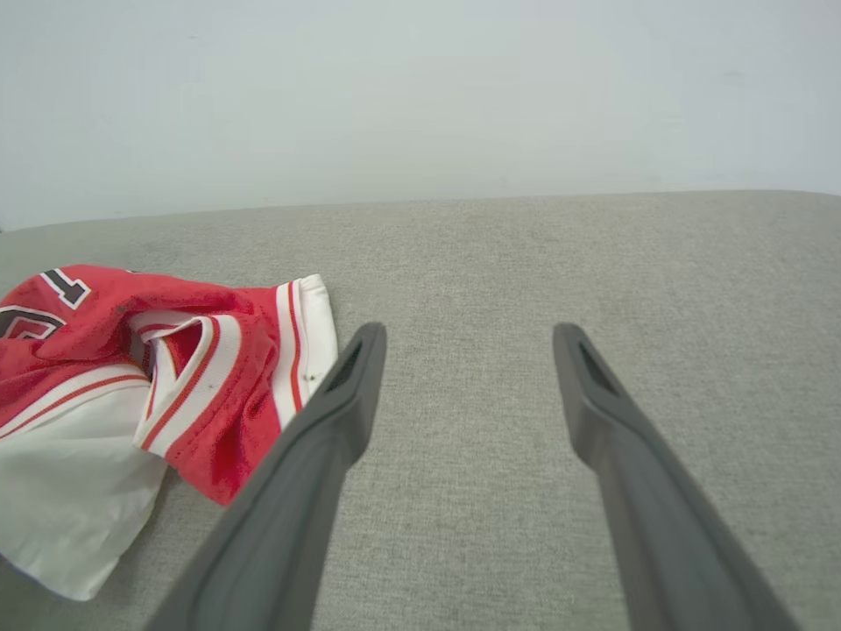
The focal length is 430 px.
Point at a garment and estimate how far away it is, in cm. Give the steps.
Pixel: (123, 369)
Endpoints: (87, 265), (129, 544)
Apparent span = sqrt((129 - 87)^2 + (544 - 265)^2) = 282 px
Physical span: about 13.9 cm
Depth = focal length * physical span / apparent span = 430 * 13.9 / 282 = 21.2 cm
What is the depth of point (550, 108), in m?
0.524
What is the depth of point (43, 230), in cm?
50.1
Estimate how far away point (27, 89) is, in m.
0.566
